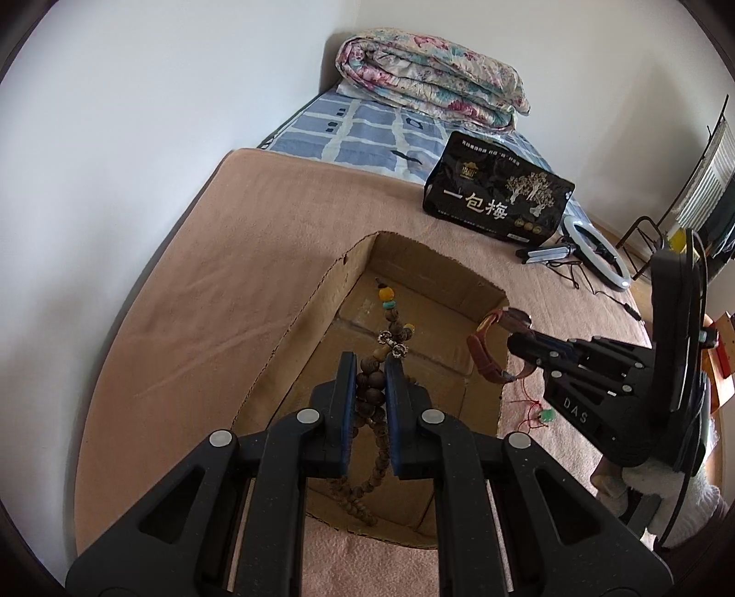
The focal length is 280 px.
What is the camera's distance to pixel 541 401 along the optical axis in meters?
0.277

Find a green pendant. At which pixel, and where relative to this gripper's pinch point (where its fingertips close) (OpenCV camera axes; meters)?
(546, 415), offset (0.214, 0.117, 0.134)

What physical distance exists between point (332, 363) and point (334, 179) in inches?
12.24

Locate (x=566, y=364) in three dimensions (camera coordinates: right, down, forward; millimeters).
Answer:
(126, 48, 144)

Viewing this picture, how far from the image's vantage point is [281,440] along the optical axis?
0.067 meters

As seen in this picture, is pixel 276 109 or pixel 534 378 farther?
pixel 276 109

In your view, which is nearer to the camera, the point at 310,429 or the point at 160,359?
the point at 310,429

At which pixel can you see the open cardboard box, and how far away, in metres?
(321, 294), 0.242 metres

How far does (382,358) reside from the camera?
0.119m

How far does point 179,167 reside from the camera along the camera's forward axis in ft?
0.965

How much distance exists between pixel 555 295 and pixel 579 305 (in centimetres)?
6.8

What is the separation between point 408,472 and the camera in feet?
0.218

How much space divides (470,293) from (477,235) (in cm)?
18.9

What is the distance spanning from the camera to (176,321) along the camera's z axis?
242mm

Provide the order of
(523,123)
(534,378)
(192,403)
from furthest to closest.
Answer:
1. (523,123)
2. (534,378)
3. (192,403)

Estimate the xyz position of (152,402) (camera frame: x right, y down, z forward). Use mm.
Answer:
(-197, 103, 188)

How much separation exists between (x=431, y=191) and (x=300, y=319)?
0.992 ft

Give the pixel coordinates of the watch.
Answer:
[482, 356]

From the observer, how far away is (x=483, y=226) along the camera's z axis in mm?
442

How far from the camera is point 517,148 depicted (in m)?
1.005
